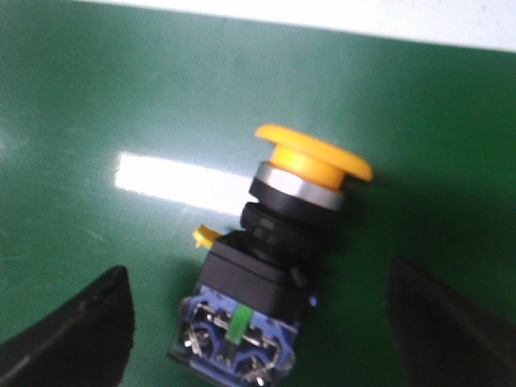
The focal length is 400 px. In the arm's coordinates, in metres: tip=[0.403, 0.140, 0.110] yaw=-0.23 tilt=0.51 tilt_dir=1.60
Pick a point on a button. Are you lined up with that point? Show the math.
Button: pixel (239, 322)
Where the gripper would land: (265, 293)
Offset right in the picture: about -0.008 m
Offset up in the picture: about -0.008 m
Picture right, in the arm's axes = (cos(yaw), sin(yaw)) = (cos(-0.23), sin(-0.23)) = (0.974, -0.228)
Picture up, in the arm's axes = (-sin(yaw), cos(yaw)) = (0.228, 0.974)
Move = offset right * picture right + offset up * picture up = -0.008 * (0.974, -0.228) + (-0.008) * (0.228, 0.974) = (-0.010, -0.006) m
Goal = tip + move = (0.403, 0.140) + (-0.010, -0.006) = (0.393, 0.134) m
Length of the move = sqrt((-0.010)^2 + (-0.006)^2) = 0.012 m
Lined up (within 0.02 m)? 0.012 < 0.02, so yes
